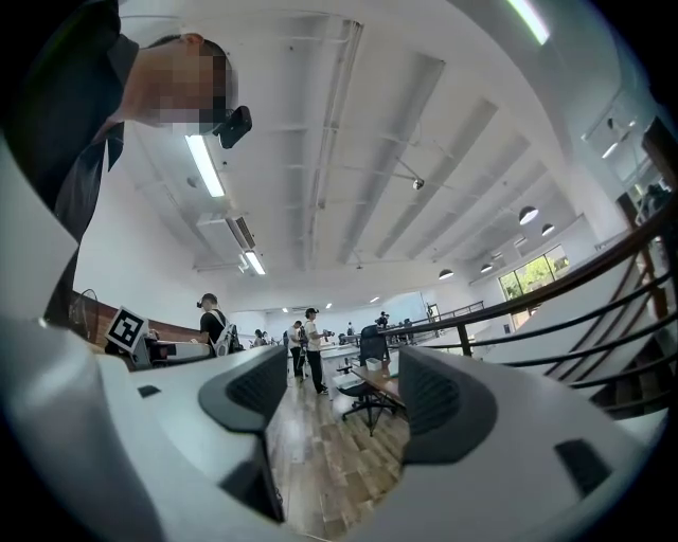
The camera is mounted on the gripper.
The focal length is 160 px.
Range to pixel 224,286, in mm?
About 4344 millimeters.

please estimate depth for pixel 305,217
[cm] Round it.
About 315 centimeters.

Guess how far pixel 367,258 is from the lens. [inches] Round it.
About 225 inches.

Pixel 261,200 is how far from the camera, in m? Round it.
About 2.61 meters.

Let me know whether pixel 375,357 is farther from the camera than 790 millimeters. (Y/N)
Y.

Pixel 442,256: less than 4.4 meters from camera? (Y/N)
N.

